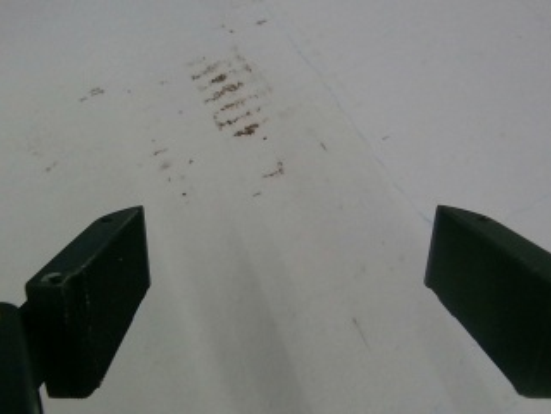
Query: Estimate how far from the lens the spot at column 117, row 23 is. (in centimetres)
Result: 26.3 cm
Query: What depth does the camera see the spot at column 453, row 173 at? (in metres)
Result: 0.228 m
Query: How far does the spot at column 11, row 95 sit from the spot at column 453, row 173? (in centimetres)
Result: 28.2 cm
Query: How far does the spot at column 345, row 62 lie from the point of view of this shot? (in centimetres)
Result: 25.9 cm
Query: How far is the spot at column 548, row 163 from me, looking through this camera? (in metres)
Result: 0.235 m
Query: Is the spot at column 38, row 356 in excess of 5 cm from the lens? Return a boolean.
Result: true
